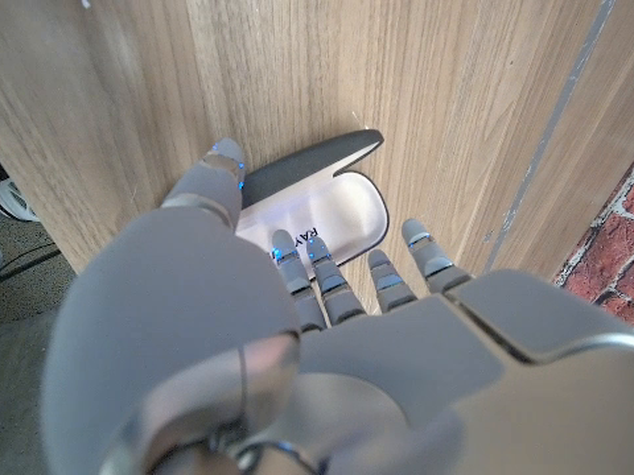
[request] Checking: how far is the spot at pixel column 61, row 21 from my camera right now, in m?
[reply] 0.133 m.
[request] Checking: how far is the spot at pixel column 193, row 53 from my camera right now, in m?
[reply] 0.160 m.
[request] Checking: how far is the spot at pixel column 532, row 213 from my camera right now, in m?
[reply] 0.424 m.
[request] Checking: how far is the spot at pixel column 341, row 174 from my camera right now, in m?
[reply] 0.230 m.
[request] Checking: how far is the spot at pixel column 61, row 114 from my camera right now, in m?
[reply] 0.150 m.
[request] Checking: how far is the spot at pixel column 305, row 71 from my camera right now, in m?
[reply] 0.189 m.
